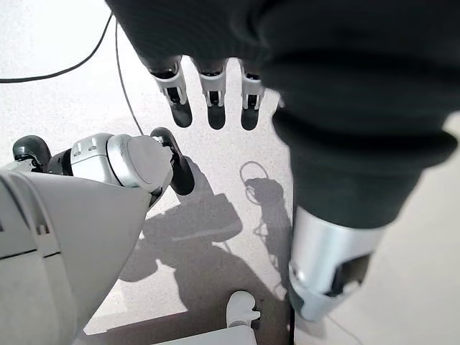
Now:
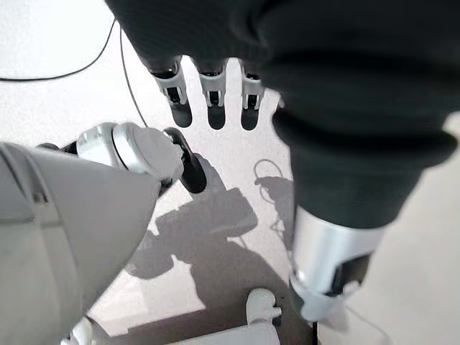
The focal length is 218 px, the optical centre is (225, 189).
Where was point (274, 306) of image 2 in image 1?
[253, 309]
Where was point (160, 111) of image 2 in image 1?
[152, 111]
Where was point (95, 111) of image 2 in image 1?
[85, 108]
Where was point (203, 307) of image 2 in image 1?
[185, 308]
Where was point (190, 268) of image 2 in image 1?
[173, 271]
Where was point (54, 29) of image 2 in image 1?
[48, 24]
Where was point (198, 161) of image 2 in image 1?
[188, 164]
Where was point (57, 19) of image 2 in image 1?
[51, 13]
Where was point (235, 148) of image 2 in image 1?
[224, 153]
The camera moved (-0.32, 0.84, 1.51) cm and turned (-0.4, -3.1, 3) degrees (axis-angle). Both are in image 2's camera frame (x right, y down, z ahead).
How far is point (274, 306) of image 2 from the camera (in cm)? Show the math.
Match in image 1: (253, 309)
Lens distortion: small
Without the rotation = (253, 309) rotated by (0.4, 3.1, -3) degrees = (271, 306)
Disparity in x = 271 - 274 = -3 px, too small to triangulate
Estimated depth: about 70.0 cm
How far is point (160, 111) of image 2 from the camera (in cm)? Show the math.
Match in image 1: (152, 111)
Lens distortion: small
Without the rotation = (152, 111) rotated by (0.4, 3.1, -3) degrees = (161, 114)
Disparity in y = 114 - 111 = 3 px, too small to triangulate
Estimated depth: about 58.4 cm
